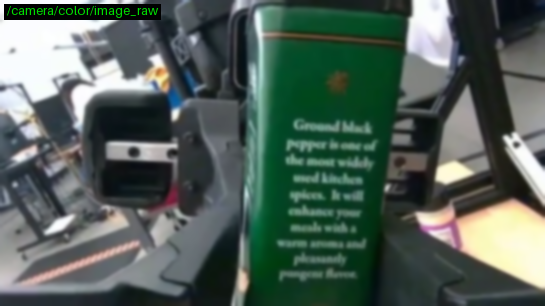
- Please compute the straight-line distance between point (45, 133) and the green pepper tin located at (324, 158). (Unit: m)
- Estimated: 4.53 meters.
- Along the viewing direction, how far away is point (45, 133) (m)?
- Looks like 3.87 meters.
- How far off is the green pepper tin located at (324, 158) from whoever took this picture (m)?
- Around 0.08 meters.
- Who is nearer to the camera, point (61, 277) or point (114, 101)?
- Point (114, 101), I think.
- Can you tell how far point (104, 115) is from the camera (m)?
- Looks like 0.19 meters.
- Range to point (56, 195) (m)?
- Approximately 4.29 meters.
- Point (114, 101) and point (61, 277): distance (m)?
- It's about 3.44 meters.
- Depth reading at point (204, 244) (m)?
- The camera is 0.07 meters from point (204, 244).
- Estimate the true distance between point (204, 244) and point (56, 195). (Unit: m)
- Roughly 4.96 meters in a straight line.
